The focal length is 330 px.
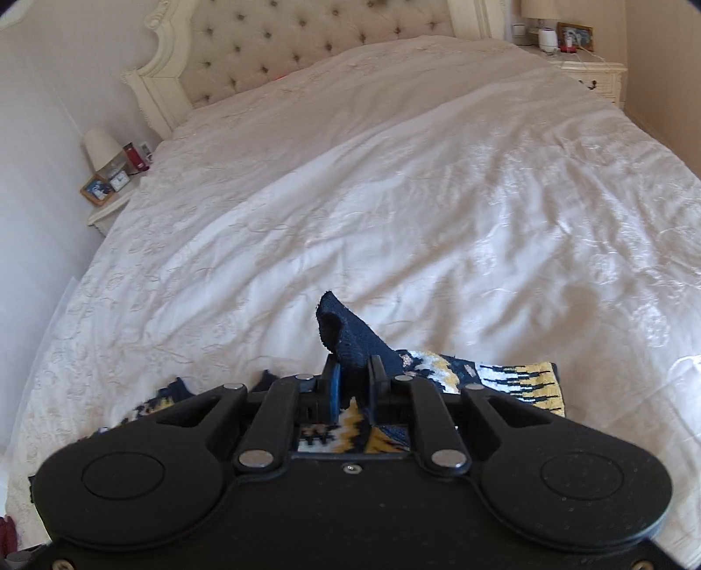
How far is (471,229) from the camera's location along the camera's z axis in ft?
1.520

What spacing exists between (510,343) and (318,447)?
250 millimetres

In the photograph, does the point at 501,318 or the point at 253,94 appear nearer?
the point at 501,318

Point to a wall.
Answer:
(666, 65)

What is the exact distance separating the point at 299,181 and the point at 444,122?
368mm

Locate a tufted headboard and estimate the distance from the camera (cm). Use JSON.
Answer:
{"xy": [306, 48], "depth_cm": 116.3}

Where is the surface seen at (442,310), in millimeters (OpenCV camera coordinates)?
(110, 30, 397)

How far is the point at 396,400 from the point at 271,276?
1.489 feet

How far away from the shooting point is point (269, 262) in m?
0.554

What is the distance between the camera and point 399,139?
68.6cm

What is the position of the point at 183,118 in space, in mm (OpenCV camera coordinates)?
(-868, -854, 1337)

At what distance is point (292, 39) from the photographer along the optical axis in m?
1.127

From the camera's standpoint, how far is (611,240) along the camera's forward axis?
1.235 ft

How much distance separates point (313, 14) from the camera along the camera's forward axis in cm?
104.9

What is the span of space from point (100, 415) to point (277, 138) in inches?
34.32

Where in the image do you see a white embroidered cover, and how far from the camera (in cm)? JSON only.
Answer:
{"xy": [394, 197], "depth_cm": 57.5}

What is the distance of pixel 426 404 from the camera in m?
0.080

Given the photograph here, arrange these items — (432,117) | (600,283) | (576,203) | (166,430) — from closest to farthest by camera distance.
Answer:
(166,430)
(600,283)
(576,203)
(432,117)

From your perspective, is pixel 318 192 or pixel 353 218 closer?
pixel 353 218

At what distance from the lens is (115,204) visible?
1.328 meters

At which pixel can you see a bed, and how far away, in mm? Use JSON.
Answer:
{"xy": [350, 197], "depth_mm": 586}

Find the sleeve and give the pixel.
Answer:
[517, 381]
